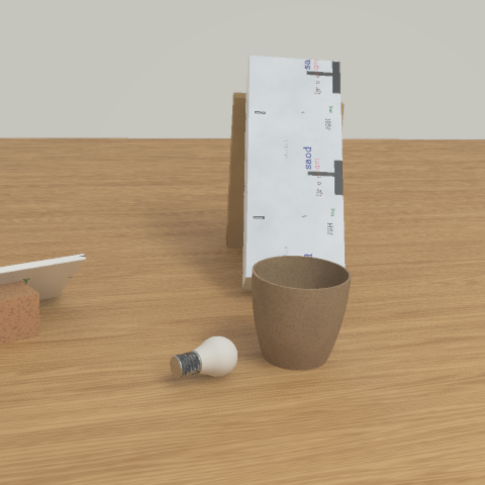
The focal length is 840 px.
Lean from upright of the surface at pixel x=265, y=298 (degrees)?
4

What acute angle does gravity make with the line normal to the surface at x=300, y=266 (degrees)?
88

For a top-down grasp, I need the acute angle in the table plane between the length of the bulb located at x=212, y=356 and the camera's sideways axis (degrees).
35

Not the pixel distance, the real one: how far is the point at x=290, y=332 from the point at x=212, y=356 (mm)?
60

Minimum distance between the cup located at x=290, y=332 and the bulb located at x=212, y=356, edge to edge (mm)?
25

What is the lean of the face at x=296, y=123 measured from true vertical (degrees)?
37

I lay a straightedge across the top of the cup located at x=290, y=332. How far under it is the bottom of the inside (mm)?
69

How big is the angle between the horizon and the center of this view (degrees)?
18

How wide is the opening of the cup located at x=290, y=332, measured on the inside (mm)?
73

